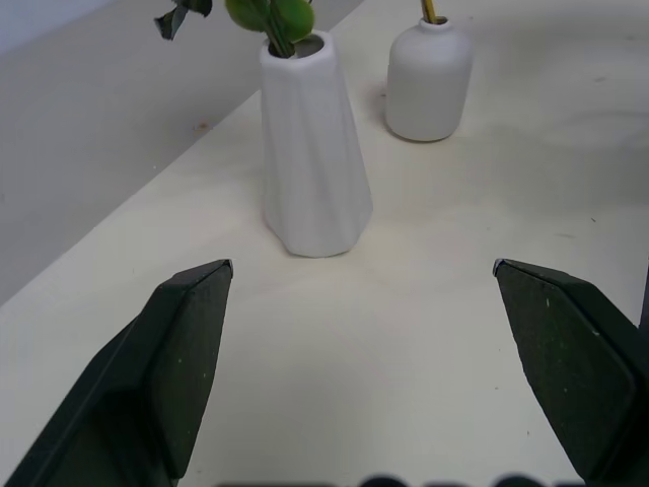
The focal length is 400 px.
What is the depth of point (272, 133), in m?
0.225
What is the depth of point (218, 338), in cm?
9.1
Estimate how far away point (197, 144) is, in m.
0.385
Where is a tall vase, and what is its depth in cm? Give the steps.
Pixel: (312, 152)
Endpoints: (264, 156), (356, 136)
Span in pixels = √((356 - 264)² + (156 - 136)²) = 94 px
Real span ≈ 5.7 cm
Distance = focal length · real span / span in pixels = 400 · 5.7 / 94 = 24.3 cm
